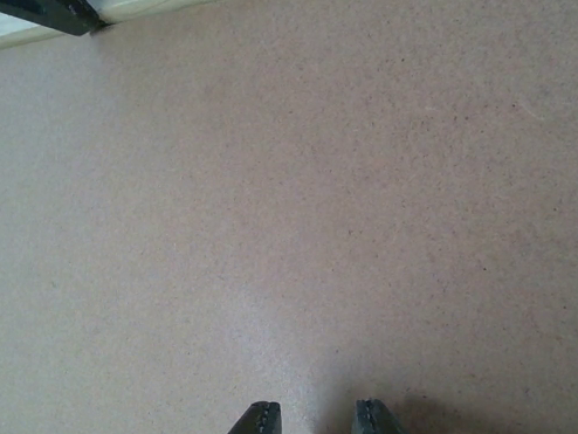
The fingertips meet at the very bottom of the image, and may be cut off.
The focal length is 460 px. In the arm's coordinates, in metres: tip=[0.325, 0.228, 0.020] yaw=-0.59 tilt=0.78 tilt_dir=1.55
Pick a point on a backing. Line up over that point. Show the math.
Backing: pixel (328, 225)
Going straight down, the gripper lands at: (347, 420)
Offset right in the image ≈ -0.005 m
Offset up in the image ≈ 0.049 m
Image right, in the arm's axes = (cos(yaw), sin(yaw)) = (cos(-0.59), sin(-0.59)) = (0.831, -0.556)
Image up, in the arm's axes = (-sin(yaw), cos(yaw)) = (0.556, 0.831)
Move = offset right * image right + offset up * image up = -0.005 * (0.831, -0.556) + 0.049 * (0.556, 0.831) = (0.023, 0.043) m
Target = tip + move = (0.325, 0.228) + (0.023, 0.043) = (0.348, 0.271) m
Distance to move = sqrt(0.023^2 + 0.043^2) = 0.049 m
Lined up before moving (within 0.02 m)? 0.049 >= 0.02, so no
